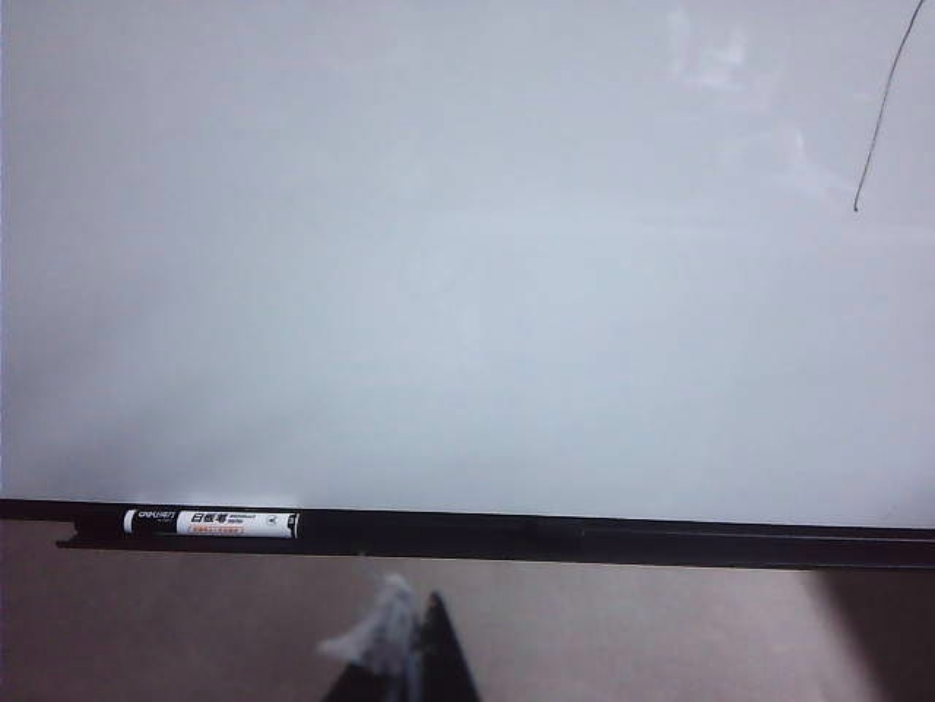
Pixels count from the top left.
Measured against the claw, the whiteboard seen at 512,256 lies right.
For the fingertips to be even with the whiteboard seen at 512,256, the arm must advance 29.9 centimetres.
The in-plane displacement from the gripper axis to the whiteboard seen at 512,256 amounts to 2.5 centimetres to the right and 5.8 centimetres down.
